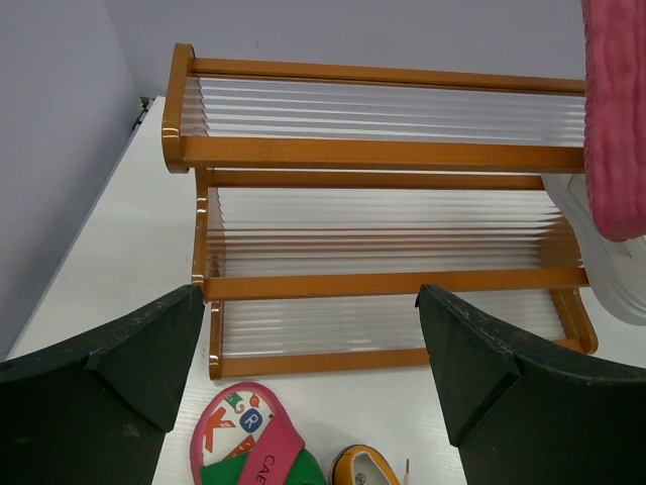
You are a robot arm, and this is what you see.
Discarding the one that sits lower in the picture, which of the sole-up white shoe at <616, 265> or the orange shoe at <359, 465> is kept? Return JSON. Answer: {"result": "the sole-up white shoe"}
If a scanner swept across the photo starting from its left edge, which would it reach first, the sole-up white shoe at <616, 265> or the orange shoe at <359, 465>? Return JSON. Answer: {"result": "the orange shoe"}
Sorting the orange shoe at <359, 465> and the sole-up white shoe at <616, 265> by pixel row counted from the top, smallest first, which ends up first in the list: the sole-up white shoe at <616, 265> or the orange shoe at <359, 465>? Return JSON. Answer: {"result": "the sole-up white shoe"}
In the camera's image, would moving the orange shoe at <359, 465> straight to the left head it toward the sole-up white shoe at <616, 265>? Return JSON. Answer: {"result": "no"}
